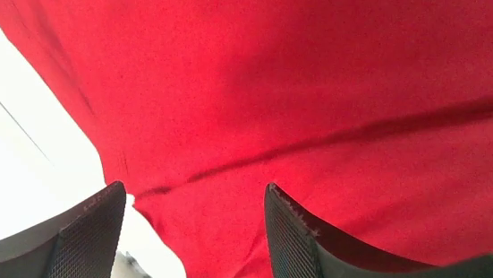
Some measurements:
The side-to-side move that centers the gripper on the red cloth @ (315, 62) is 58 mm right.
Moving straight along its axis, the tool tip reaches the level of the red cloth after 56 mm.
